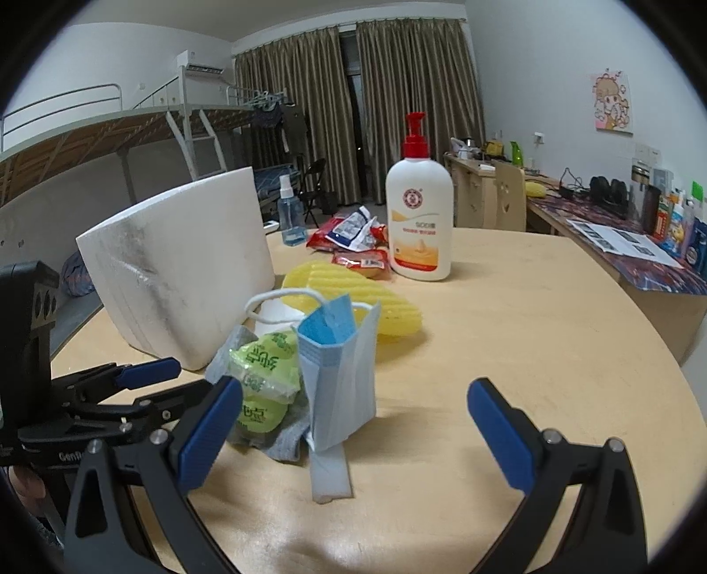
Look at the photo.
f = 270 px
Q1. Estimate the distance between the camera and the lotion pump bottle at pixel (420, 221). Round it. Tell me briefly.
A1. Somewhere near 0.28 m.

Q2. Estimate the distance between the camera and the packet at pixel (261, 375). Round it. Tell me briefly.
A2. Somewhere near 0.14 m.

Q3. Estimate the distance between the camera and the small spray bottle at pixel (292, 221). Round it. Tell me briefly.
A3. Somewhere near 0.46 m.

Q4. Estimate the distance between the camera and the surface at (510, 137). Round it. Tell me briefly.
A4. Somewhere near 1.87 m.

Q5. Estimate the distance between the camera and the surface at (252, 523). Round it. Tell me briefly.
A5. Somewhere near 0.11 m.

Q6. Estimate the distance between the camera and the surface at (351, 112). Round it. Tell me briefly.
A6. Somewhere near 2.91 m.

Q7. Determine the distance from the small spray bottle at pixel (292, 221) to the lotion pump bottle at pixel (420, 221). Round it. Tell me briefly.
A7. 0.26 m or so.

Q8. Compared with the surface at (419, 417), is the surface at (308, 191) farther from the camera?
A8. Yes

